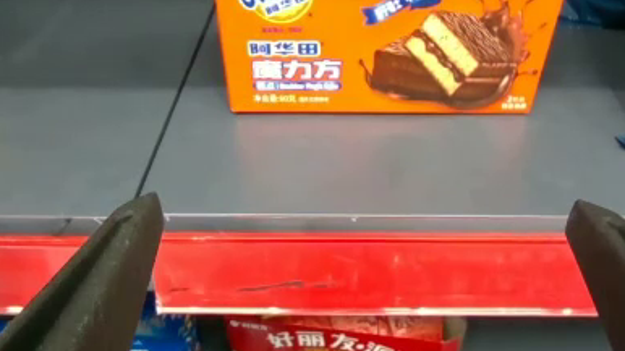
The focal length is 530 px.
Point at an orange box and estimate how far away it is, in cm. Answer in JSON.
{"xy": [392, 20], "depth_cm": 27.0}
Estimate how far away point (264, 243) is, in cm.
24.0
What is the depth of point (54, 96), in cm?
32.5
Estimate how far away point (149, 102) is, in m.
0.32
